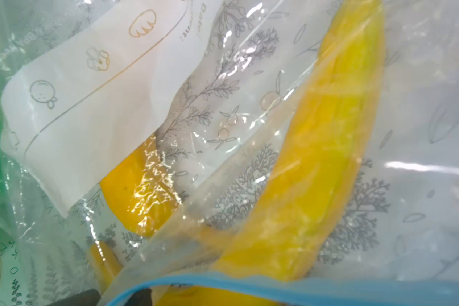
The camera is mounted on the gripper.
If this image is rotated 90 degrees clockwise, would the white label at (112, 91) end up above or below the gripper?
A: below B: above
B: above
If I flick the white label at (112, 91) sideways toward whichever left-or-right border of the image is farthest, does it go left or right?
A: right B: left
A: right
